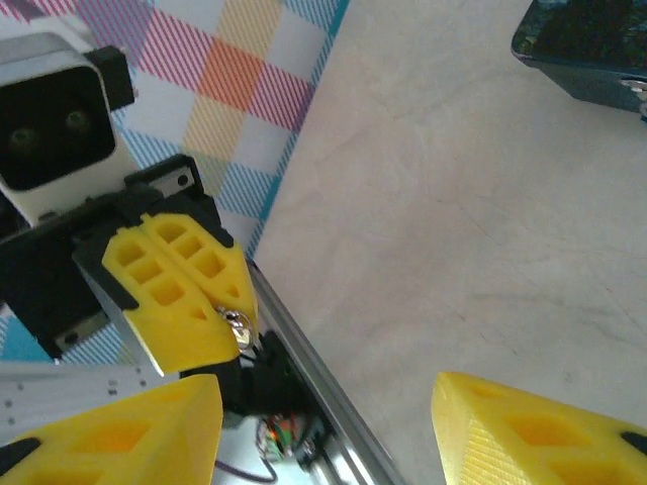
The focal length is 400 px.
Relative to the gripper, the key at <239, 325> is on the left.
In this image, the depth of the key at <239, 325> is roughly 14 centimetres.
